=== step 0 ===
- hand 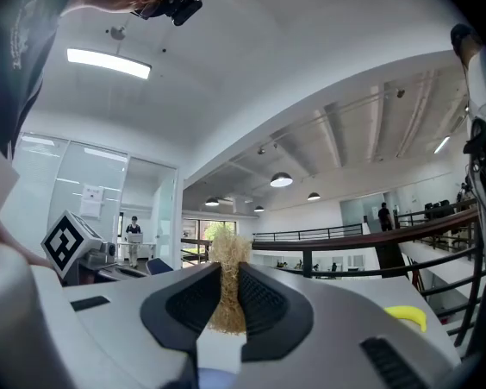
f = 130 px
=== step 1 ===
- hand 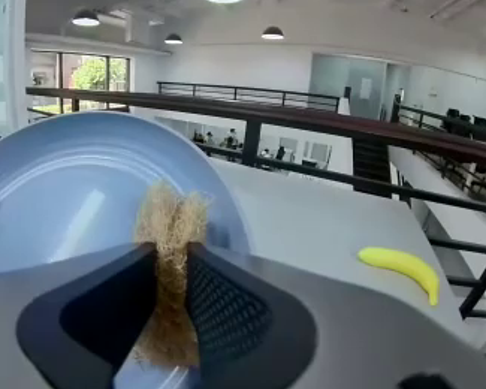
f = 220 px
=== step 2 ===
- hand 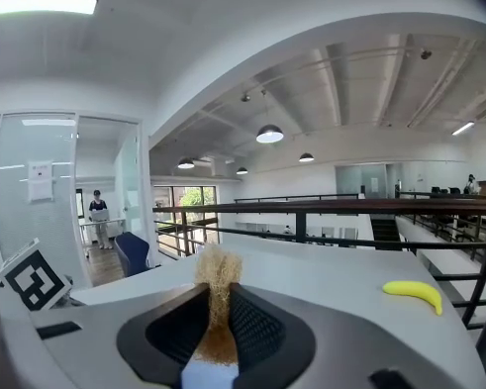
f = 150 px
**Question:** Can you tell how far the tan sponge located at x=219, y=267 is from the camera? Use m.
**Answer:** roughly 0.10 m

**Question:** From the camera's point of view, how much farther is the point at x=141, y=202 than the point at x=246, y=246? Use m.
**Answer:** roughly 1.22 m

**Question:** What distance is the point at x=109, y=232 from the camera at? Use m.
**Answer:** roughly 3.51 m

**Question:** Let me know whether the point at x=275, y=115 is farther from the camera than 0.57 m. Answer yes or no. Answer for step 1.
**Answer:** yes

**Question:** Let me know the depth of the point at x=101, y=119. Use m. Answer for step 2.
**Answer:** roughly 1.58 m

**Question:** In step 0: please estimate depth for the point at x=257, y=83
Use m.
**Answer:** roughly 1.61 m

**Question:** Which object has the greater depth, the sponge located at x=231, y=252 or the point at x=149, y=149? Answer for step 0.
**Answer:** the point at x=149, y=149

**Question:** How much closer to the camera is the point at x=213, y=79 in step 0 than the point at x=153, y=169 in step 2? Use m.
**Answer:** 2.97 m

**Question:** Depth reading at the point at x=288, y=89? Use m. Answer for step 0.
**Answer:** roughly 1.23 m

